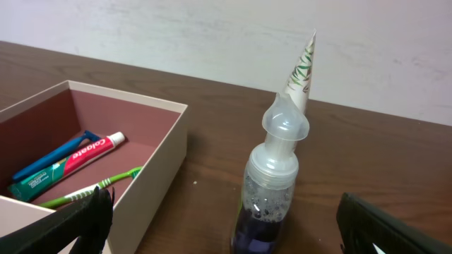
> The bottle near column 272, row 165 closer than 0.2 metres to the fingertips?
Yes.
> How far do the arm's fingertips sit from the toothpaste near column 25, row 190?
0.290 metres.
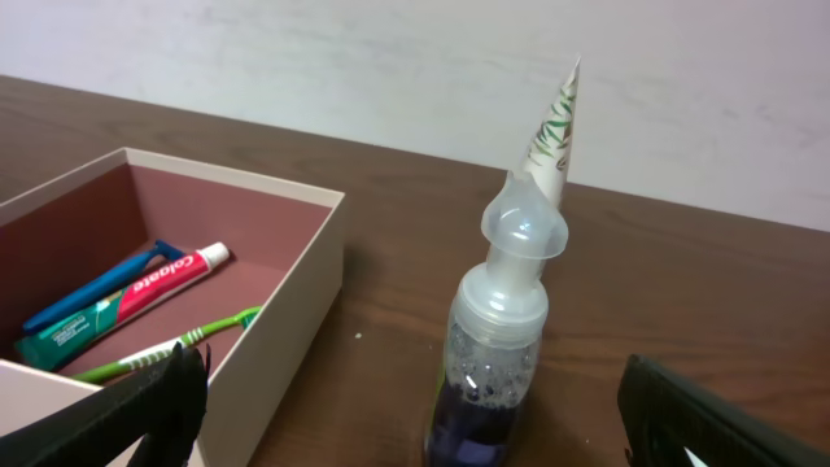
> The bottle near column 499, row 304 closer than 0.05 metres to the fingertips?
No.
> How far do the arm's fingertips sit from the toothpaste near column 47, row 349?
0.291 metres.
